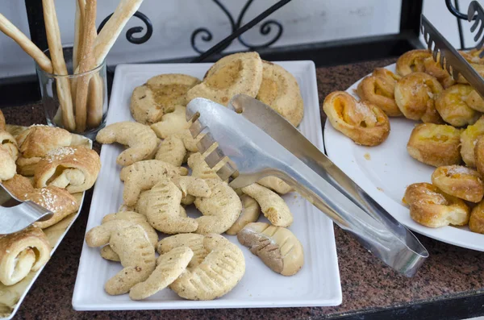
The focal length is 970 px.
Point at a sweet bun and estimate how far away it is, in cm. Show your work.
Pixel: (356, 118)
Edge pixels: (324, 99), (386, 137)
Size in the image = √((386 - 324)² + (137 - 99)²) = 73 px
True size ≈ 7.3 cm
Depth = focal length · true size / size in the image = 970 · 7.3 / 73 = 97.0 cm
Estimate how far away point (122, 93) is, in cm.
104.6
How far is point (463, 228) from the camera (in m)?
0.880
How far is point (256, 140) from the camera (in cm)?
84.7
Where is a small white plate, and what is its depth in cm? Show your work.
Pixel: (256, 274)
Edge pixels: (99, 177), (336, 264)
Size in the image = √((336 - 99)² + (264 - 177)²) = 252 px
True size ≈ 22.2 cm
Depth = focal length · true size / size in the image = 970 · 22.2 / 252 = 85.5 cm
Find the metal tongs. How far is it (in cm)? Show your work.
Pixel: (300, 169)
Edge pixels: (191, 101), (423, 259)
Size in the image = √((423 - 191)² + (259 - 101)²) = 281 px
True size ≈ 24.5 cm
Depth = focal length · true size / size in the image = 970 · 24.5 / 281 = 84.6 cm
